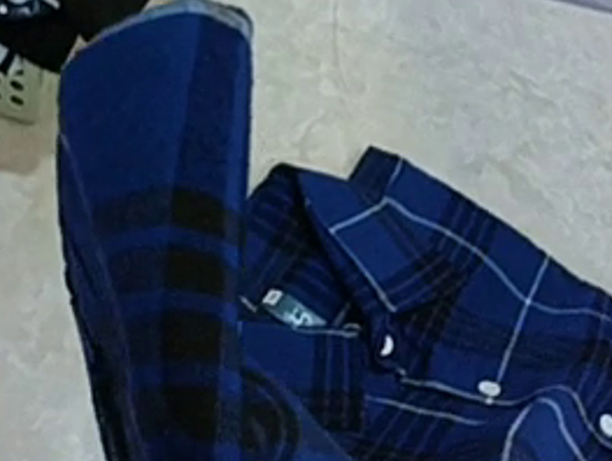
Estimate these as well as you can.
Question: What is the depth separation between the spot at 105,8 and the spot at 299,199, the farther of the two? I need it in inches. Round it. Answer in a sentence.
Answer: The front-to-back separation from the spot at 105,8 back to the spot at 299,199 is 4 inches.

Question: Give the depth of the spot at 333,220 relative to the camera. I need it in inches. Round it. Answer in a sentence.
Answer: From where the picture was taken, the spot at 333,220 is about 19 inches away.

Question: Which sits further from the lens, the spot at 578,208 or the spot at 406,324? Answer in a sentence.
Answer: When the spot at 406,324 and the spot at 578,208 are compared by camera distance, the farther is the spot at 578,208.

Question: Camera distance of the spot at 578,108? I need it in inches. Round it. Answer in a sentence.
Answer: The spot at 578,108 has a depth from the camera of 25 inches.

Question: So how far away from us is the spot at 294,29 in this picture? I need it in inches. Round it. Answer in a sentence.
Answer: Measured from the camera, the spot at 294,29 is 23 inches away.

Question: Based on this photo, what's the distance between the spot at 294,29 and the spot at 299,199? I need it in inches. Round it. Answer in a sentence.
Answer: The spot at 294,29 and the spot at 299,199 are 6 inches apart.

